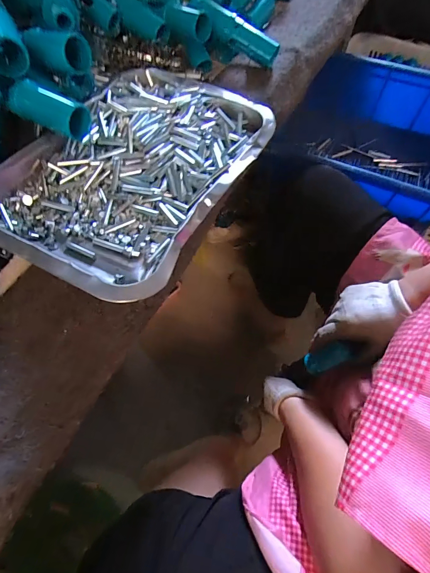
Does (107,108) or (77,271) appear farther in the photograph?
(107,108)

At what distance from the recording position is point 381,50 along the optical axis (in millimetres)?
1112

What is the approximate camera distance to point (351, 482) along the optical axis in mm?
188

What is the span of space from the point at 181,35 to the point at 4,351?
40.9 cm

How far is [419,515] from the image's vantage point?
155 mm

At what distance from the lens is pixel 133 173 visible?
283 millimetres

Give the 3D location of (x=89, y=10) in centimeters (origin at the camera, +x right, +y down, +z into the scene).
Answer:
(-14.4, -31.8, 37.2)

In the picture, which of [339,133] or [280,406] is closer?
[280,406]

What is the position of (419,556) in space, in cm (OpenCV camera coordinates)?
(9.3, 12.2, 14.6)

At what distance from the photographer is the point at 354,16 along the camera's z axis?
0.54m

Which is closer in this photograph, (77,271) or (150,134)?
(77,271)

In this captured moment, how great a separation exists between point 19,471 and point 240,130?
1.103 feet

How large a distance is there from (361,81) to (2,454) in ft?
2.90

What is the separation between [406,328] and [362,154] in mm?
671

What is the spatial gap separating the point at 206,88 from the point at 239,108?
43 mm

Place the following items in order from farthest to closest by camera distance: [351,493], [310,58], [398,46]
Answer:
1. [398,46]
2. [310,58]
3. [351,493]

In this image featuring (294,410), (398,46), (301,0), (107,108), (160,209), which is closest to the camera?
(160,209)

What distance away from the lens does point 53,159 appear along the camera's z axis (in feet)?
0.96

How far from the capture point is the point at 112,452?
0.74 m

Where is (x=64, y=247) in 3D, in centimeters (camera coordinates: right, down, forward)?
(-12.1, -3.1, 26.0)

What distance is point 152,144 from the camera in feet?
0.95

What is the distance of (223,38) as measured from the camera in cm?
41.1

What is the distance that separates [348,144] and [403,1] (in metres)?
0.59
